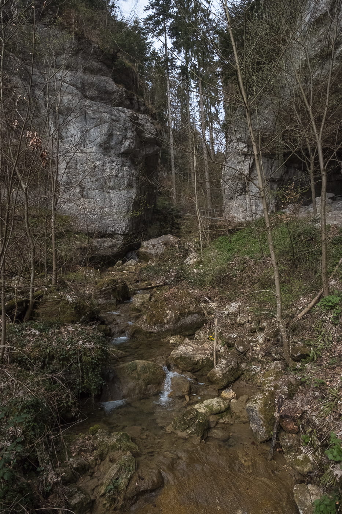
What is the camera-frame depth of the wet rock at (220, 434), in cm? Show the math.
Opposite edges: (208, 431), (229, 437)
Physical span parallel to the image plane ≈ 34.2 cm
Span in the image = sqrt((229 - 208)^2 + (437 - 431)^2) = 22 px
Focal length ≈ 270 px
Depth = focal length * physical span / span in the image = 270 * 34.2 / 22 = 419.7 cm
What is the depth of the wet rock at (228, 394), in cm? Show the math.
Opposite edges: (220, 394), (236, 394)
Physical span parallel to the image plane ≈ 29.3 cm
Span in the image = 236 - 220 = 16 px
Depth = focal length * physical span / span in the image = 270 * 29.3 / 16 = 494.4 cm
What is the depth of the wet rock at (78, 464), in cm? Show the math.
Opposite edges: (71, 457), (85, 472)
Physical span parallel to the image plane ≈ 26.7 cm
Span in the image = sqrt((85 - 71)^2 + (472 - 457)^2) = 21 px
Depth = focal length * physical span / span in the image = 270 * 26.7 / 21 = 343.3 cm
